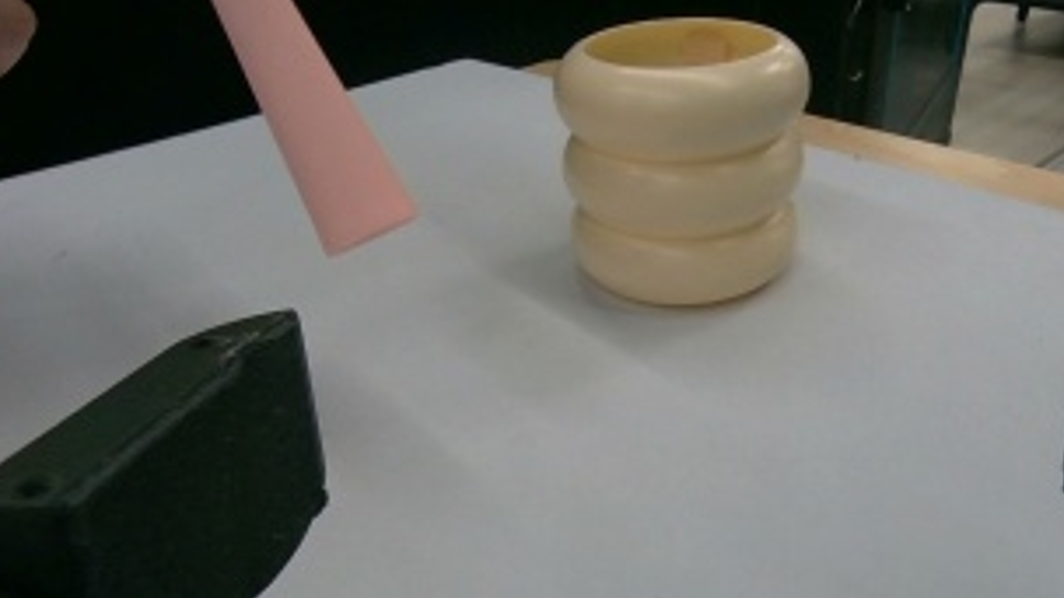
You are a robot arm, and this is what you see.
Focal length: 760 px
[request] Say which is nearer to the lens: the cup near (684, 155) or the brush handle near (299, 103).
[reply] the brush handle
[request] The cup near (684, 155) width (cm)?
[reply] approx. 9.7 centimeters
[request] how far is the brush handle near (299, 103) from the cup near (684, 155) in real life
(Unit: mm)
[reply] approx. 133 millimeters
